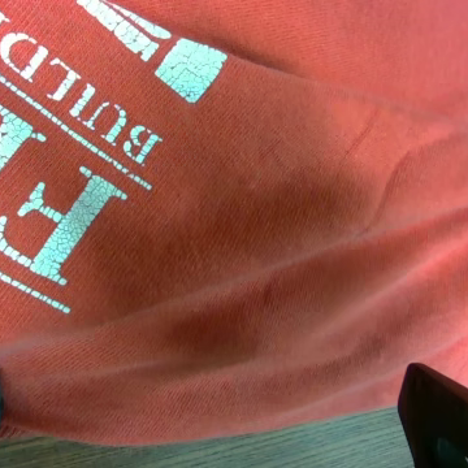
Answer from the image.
For the jaws to reach the red cloth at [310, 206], they need to travel 32 mm right, 27 mm up and 41 mm forward.
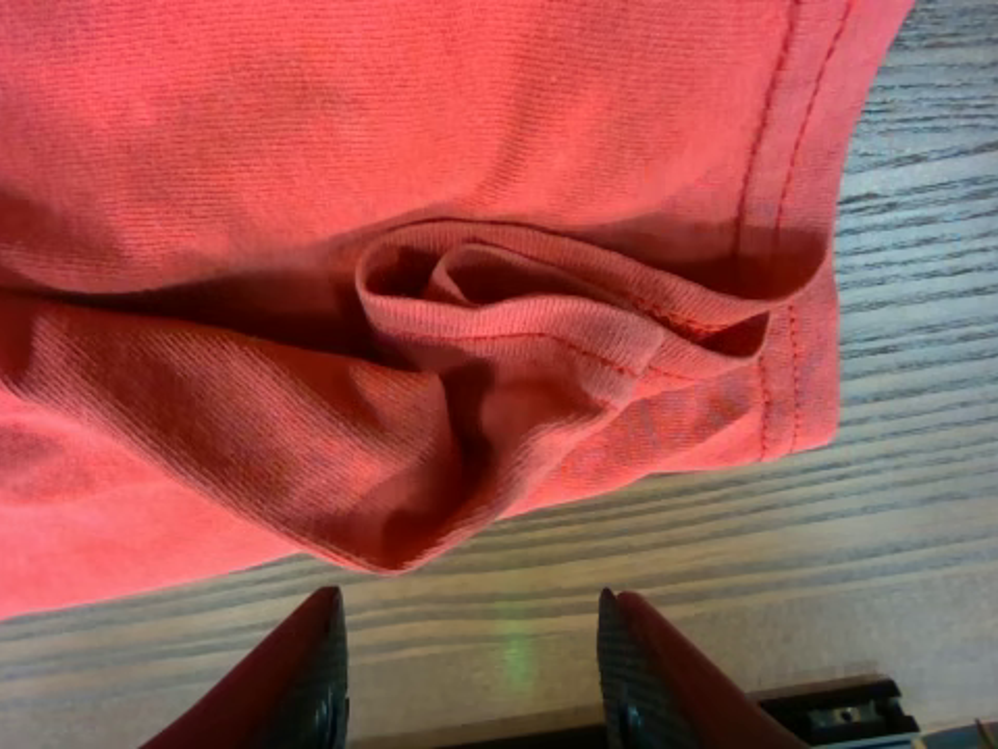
For the jaws to reach the red cloth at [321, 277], they need to travel 29 mm left, 38 mm up and 40 mm forward.
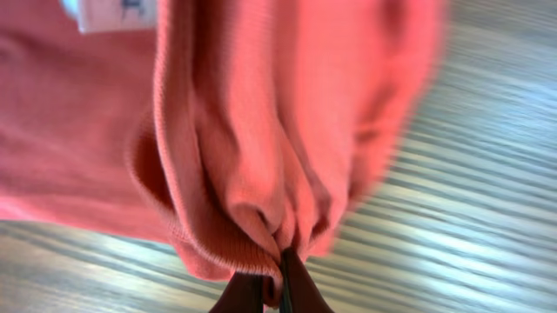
For the jaws to reach the red cloth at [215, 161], they need to travel 26 mm left, 18 mm up and 38 mm forward.
